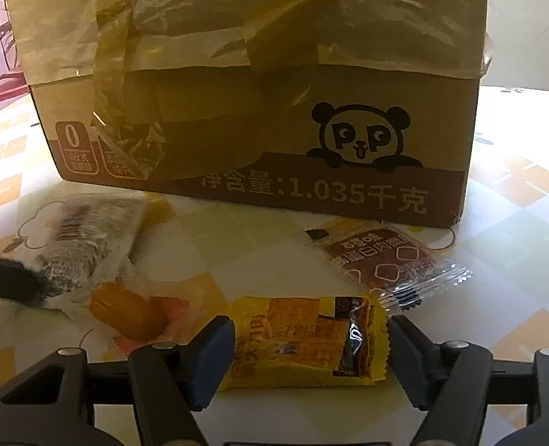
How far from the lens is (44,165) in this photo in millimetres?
351

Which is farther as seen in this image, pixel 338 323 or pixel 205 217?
pixel 205 217

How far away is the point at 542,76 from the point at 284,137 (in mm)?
1566

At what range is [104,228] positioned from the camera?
0.25m

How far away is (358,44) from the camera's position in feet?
0.56

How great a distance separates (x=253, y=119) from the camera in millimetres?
201

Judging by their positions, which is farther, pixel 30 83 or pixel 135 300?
pixel 30 83

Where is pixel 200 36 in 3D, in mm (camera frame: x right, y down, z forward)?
(-37, -90, 195)

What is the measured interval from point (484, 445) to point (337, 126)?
5.96 inches

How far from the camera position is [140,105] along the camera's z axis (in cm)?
22.0

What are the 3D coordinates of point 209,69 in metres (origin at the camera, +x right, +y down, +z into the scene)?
(-0.032, -0.073, 0.198)

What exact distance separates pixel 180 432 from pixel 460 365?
5.8 cm

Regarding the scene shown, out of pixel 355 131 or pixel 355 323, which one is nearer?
pixel 355 323

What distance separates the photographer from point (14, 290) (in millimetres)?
191

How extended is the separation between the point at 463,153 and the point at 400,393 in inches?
4.41

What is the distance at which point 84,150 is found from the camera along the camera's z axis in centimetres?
28.2

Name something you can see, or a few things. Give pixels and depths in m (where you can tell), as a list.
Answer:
- yellow snack packet [306,346]: 0.154 m
- brown snack packet [387,265]: 0.200 m
- box [254,68]

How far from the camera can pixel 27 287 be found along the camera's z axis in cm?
20.0
